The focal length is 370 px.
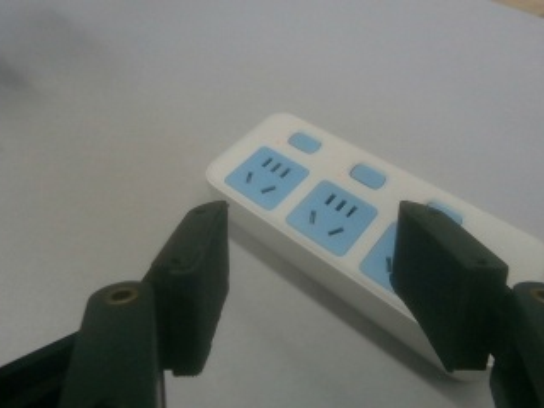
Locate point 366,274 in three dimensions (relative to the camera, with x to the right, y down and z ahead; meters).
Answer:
(0.042, 0.031, 0.161)

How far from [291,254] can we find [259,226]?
0.02m

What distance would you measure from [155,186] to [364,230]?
13.6 cm

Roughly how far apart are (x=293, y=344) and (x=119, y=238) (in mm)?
116

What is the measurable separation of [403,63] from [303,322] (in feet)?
0.75

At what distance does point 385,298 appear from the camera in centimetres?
15.5

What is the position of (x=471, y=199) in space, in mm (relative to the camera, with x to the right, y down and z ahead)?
(119, -3, 217)

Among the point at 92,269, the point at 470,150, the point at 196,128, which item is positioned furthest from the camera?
the point at 196,128

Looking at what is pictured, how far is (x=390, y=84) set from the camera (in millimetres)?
284

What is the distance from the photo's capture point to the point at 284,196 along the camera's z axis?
0.623ft

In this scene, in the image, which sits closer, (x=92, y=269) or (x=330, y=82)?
(x=92, y=269)

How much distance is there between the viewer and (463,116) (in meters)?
0.26

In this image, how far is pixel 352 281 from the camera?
6.37 inches

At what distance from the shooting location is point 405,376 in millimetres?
163

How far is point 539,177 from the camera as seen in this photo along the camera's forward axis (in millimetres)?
224

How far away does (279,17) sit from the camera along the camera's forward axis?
353 millimetres

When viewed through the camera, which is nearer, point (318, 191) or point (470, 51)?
point (318, 191)

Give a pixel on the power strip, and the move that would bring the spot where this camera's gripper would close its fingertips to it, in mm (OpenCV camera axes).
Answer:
[328,208], offset (17, -4, 72)
